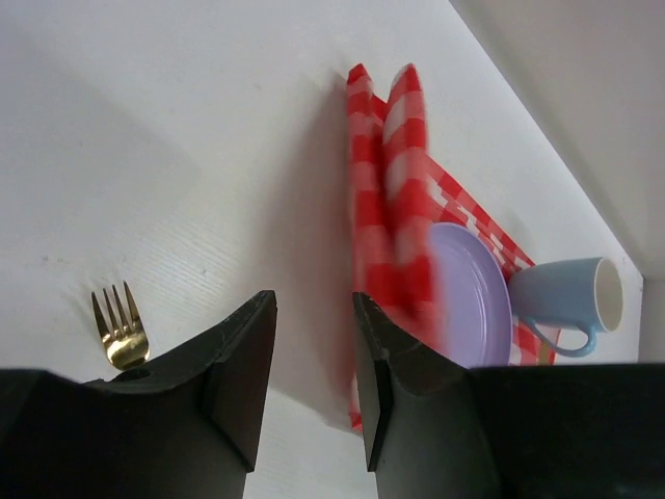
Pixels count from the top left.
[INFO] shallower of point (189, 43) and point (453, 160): point (189, 43)
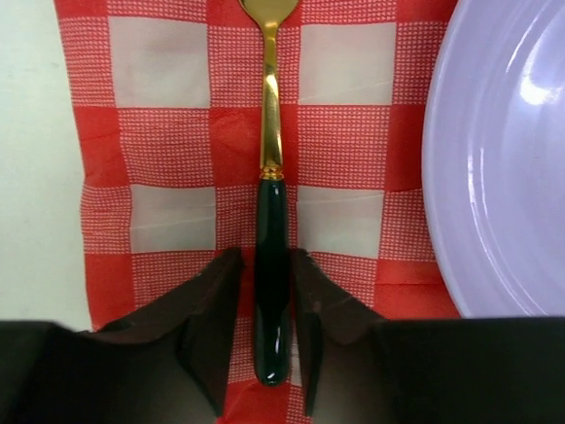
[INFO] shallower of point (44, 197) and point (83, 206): point (83, 206)
